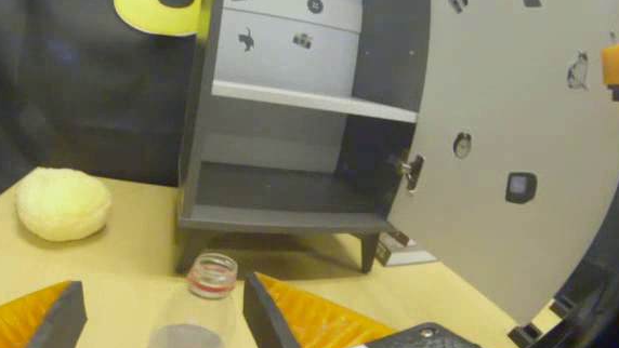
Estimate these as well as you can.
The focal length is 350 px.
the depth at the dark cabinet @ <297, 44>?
Depth: 0.754 meters.
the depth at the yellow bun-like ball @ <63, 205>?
Depth: 0.468 meters.
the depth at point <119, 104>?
Depth: 0.742 meters.
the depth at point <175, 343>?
Depth: 0.211 meters.
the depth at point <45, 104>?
Depth: 0.669 meters.
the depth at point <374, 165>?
Depth: 0.719 meters.
